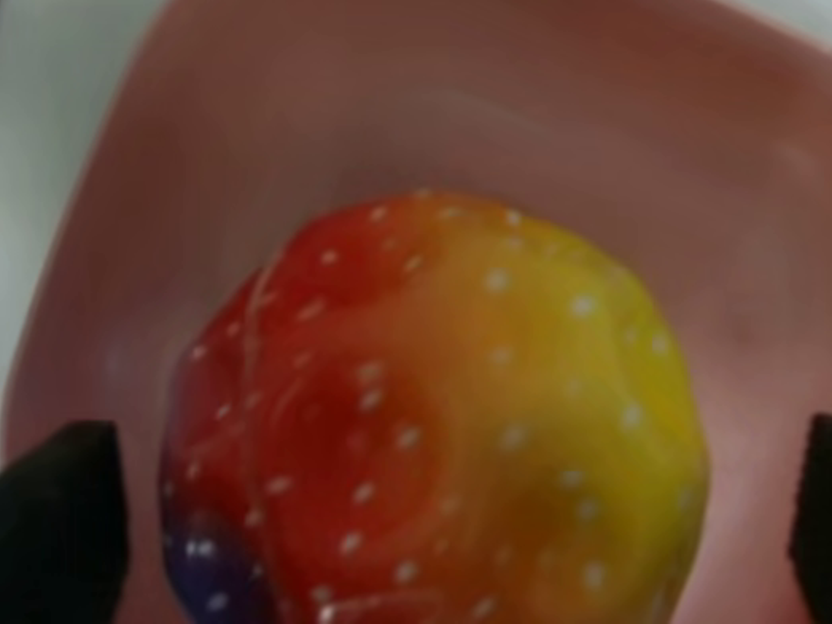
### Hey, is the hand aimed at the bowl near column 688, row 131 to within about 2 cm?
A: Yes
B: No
B

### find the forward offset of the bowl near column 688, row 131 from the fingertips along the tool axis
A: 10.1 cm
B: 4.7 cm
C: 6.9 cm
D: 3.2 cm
D

